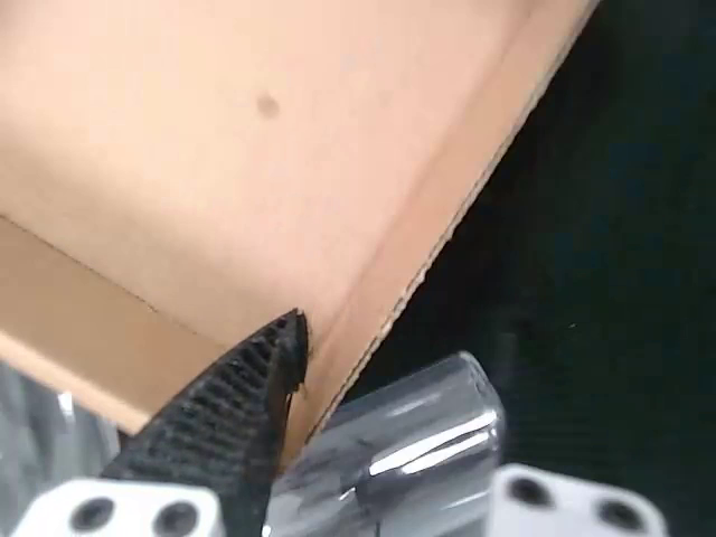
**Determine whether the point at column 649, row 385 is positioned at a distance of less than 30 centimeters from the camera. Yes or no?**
yes

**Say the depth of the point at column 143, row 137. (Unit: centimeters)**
15.2

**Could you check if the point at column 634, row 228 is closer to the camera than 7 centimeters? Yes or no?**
no

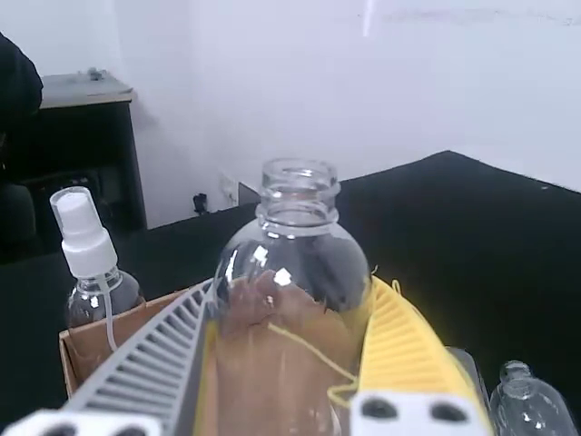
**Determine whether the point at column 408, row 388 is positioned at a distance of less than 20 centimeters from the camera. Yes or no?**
yes

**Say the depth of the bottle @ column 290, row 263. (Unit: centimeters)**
10.5

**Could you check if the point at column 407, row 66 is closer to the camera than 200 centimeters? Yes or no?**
yes

